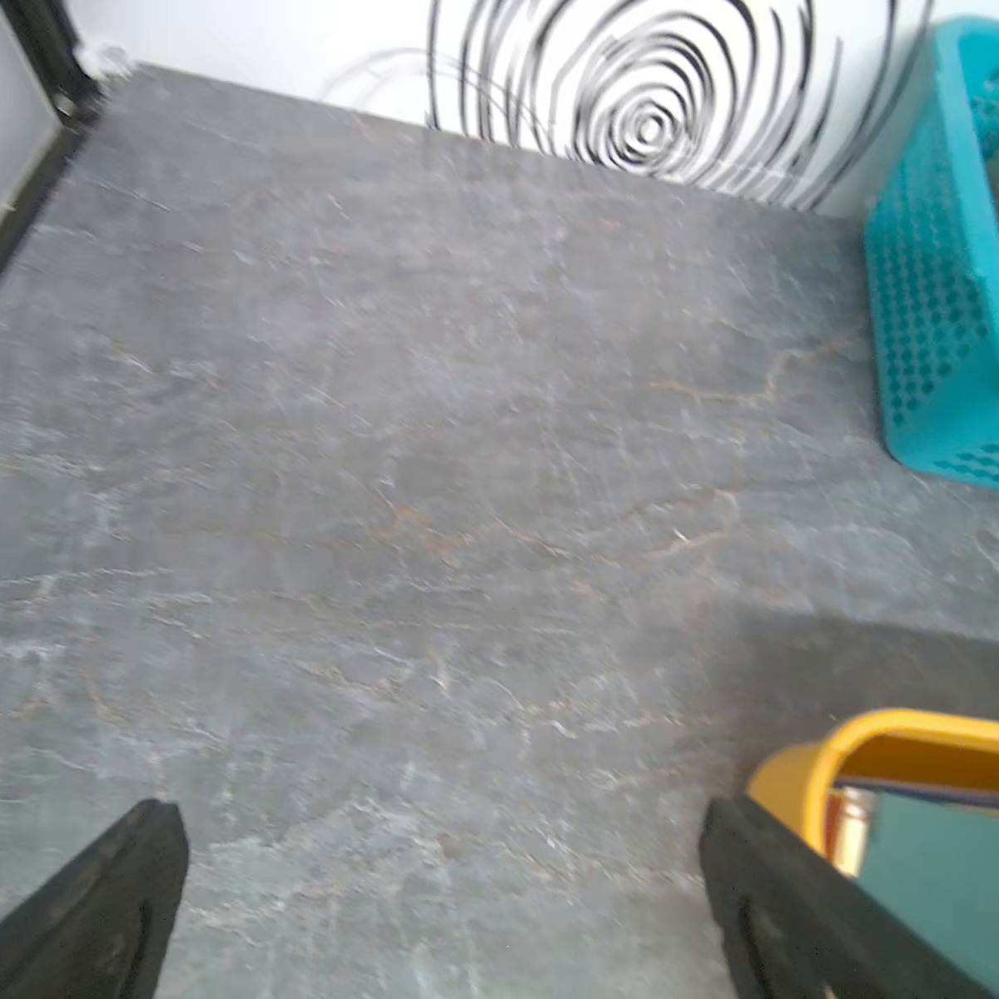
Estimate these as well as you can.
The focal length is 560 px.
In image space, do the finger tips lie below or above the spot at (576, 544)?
In the image, the finger tips are below the spot at (576, 544).
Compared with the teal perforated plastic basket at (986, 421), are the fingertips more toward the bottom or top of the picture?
The fingertips are nearer the bottom of the picture than the teal perforated plastic basket at (986, 421).
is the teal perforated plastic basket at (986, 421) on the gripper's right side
Yes
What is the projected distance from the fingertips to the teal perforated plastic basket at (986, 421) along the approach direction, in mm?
That'd be 193 millimetres.
